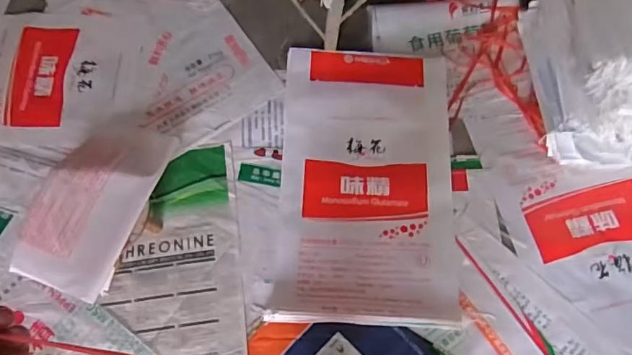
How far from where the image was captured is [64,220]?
133.9 cm

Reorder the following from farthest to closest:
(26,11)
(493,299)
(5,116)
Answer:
(26,11) > (5,116) > (493,299)

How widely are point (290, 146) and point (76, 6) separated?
0.93 metres

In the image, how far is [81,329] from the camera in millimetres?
1375

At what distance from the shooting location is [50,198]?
136.7 centimetres

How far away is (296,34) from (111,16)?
2.131 feet

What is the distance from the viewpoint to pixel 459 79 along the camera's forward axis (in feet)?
5.46

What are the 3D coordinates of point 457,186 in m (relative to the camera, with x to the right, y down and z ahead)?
(0.438, 0.028, 1.534)

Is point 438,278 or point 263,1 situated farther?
point 263,1

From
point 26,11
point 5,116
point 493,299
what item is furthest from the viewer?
point 26,11

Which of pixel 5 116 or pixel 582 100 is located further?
pixel 5 116

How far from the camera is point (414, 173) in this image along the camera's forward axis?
153.6cm

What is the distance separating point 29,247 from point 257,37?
0.95 metres

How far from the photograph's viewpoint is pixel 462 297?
1.40 m

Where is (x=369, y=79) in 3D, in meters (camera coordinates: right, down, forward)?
(0.179, -0.332, 1.665)

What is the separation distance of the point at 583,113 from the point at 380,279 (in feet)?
2.49

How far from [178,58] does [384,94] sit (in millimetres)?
712

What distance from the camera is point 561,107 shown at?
1.50 metres

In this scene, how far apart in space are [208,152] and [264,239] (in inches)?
13.43

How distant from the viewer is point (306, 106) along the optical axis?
5.277 ft

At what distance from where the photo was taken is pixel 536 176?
1.54 meters

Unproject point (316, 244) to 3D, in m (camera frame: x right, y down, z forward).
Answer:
(0.001, 0.197, 1.457)
